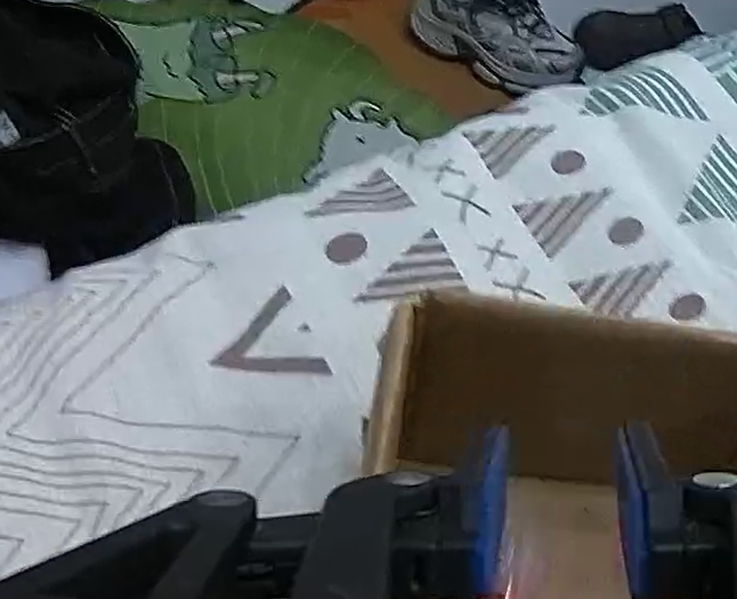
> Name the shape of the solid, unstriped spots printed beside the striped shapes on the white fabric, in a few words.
Round, like ovals
> How far do you reckon point (x=89, y=173) is from the open cardboard box near (x=576, y=381)?
approx 0.657 meters
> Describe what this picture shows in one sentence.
A black gripper with blue-lined jaws reaches over an open cardboard box on a white patterned fabric, with shoes, a black item and a colorful cartoon-print surface in the background.
> How far does the open cardboard box near (x=576, y=381) lie from the point of view of this shot?
I'd estimate 0.254 meters.
> What's the straight distance from point (x=659, y=386) over to point (x=461, y=144)?
Around 0.189 meters.
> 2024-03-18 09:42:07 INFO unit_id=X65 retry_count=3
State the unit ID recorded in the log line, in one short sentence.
The unit ID is X65.
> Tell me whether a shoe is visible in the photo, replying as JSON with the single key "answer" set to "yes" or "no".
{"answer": "yes"}
> What is the Euclidean distance between point (x=448, y=40) and point (x=144, y=485)?
Around 0.945 meters.
